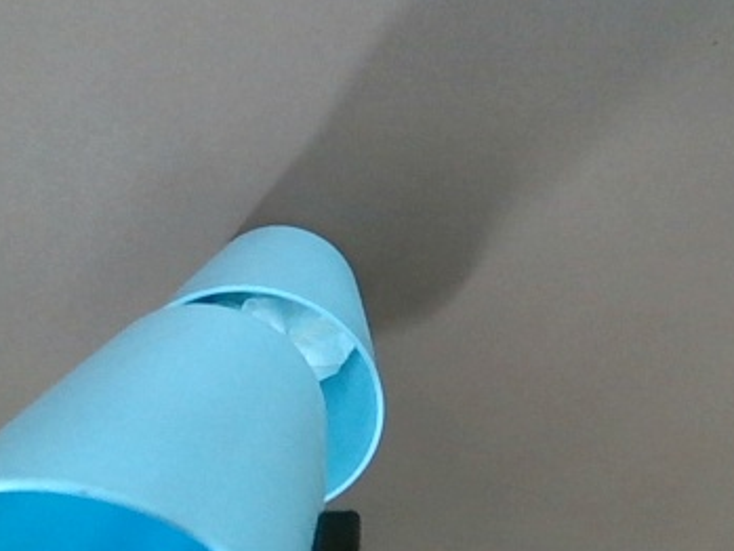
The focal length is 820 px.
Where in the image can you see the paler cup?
(345, 358)

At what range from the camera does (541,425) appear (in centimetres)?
30.9

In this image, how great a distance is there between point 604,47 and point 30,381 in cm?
23.8

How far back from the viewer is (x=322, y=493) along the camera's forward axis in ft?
0.536

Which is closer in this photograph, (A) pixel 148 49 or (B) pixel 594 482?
(A) pixel 148 49

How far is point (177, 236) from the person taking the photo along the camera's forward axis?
0.286 metres

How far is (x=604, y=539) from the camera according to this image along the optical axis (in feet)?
1.067

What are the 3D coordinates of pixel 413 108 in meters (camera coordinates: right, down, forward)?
(0.015, -0.056, 0.271)

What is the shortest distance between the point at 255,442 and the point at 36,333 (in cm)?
18.7

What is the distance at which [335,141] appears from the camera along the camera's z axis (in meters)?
0.275

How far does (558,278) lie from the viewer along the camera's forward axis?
290mm

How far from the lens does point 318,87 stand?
269 mm

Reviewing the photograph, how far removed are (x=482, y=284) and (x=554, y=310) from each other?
2.8cm

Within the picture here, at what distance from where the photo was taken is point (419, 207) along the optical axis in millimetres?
282

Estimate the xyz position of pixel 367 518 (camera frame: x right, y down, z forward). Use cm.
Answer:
(0.0, 9.5, 32.2)

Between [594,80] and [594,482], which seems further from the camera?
[594,482]

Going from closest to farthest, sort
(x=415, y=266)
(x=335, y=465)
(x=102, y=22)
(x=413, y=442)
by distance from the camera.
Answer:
(x=335, y=465)
(x=102, y=22)
(x=415, y=266)
(x=413, y=442)

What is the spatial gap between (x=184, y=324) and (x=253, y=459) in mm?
43
